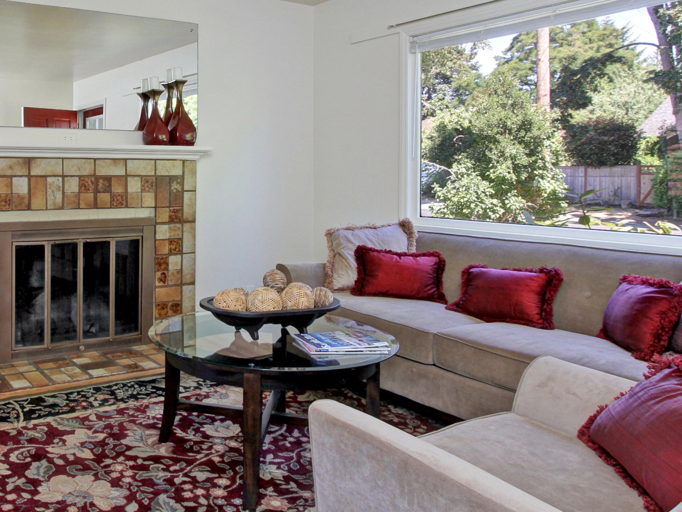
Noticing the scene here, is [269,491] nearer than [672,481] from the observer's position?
No

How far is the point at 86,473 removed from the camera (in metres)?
2.42

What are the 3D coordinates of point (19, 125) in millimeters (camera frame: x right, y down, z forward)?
(-1944, -788, 3744)

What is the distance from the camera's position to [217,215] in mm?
4657

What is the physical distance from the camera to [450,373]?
3080 millimetres

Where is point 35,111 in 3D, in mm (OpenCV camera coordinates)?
(-1860, -881, 3778)

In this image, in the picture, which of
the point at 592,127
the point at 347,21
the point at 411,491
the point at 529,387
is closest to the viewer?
the point at 411,491

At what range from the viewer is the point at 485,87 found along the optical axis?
13.4ft

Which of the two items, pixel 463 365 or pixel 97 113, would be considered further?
pixel 97 113

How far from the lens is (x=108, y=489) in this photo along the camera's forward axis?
91.2 inches

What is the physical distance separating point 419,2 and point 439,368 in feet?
7.75

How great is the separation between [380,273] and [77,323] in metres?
1.91

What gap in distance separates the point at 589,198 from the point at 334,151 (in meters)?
1.88

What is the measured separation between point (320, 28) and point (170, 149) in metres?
1.59

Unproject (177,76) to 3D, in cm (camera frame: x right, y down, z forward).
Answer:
(-111, -122, 433)

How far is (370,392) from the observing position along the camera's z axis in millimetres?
2563

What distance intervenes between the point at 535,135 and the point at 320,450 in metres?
2.83

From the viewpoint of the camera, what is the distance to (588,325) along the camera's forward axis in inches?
127

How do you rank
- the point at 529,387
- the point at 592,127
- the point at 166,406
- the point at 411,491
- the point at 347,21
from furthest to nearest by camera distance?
the point at 347,21 → the point at 592,127 → the point at 166,406 → the point at 529,387 → the point at 411,491

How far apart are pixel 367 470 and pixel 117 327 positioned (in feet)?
10.6

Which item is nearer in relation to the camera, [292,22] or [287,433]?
[287,433]

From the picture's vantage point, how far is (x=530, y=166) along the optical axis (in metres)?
3.92

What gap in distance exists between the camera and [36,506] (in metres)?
2.17
